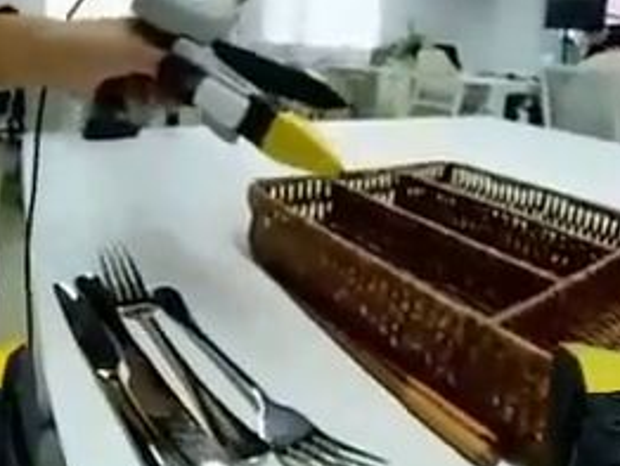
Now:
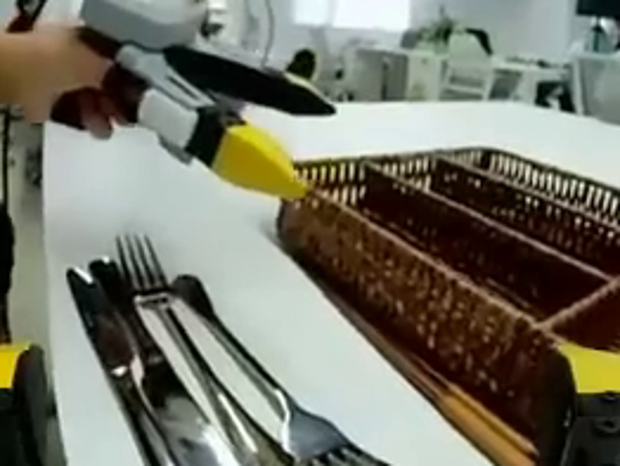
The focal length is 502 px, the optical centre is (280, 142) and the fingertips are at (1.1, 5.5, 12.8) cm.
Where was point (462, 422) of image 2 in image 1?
[421, 410]
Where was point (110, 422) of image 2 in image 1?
[100, 418]
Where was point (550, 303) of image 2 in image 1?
[502, 303]
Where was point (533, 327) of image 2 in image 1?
[481, 323]
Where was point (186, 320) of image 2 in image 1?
[167, 327]
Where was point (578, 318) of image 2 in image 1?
[526, 315]
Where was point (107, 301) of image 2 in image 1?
[93, 312]
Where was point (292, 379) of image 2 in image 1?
[265, 377]
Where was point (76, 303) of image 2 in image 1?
[65, 315]
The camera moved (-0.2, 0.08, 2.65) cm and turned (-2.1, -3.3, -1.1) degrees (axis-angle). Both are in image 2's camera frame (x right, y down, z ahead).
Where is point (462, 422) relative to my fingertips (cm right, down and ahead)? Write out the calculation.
In image 1: (421, 410)
Lens distortion: too large to triangulate
Depth by eye ≈ 18.8 cm
Right of the camera ≈ 8.1 cm
Down from the camera ≈ 12.5 cm
Offset = (right, down, depth) - fingertips = (8.1, 12.5, 18.8) - (1.1, 5.5, 12.8) = (7.0, 7.0, 6.0) cm
If I closed now, would that point be between the fingertips? no
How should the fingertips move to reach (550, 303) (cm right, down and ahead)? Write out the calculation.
In image 1: (502, 303)
Lens distortion: too large to triangulate
Depth by eye ≈ 25.3 cm
Right of the camera ≈ 15.8 cm
Down from the camera ≈ 9.5 cm
Offset = (right, down, depth) - fingertips = (15.8, 9.5, 25.3) - (1.1, 5.5, 12.8) = (14.7, 4.0, 12.5) cm
If I closed now, would that point be between the fingertips? no
